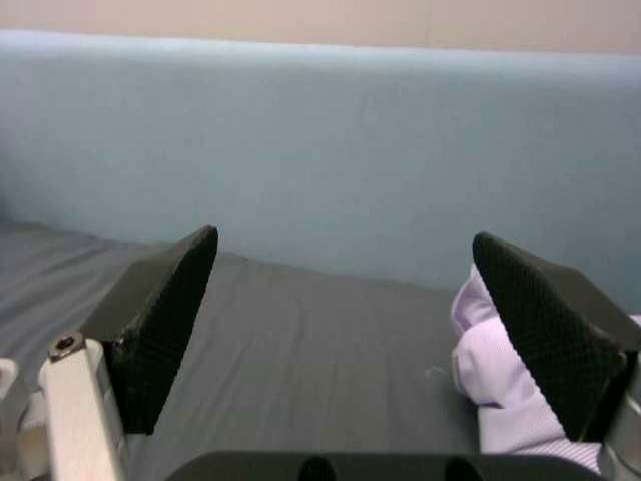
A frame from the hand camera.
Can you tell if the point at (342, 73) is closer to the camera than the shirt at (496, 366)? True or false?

False

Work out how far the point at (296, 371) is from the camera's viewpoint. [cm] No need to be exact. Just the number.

41

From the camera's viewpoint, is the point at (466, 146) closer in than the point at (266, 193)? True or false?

True

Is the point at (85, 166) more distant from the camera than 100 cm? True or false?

False

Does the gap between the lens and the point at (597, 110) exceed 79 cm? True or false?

False

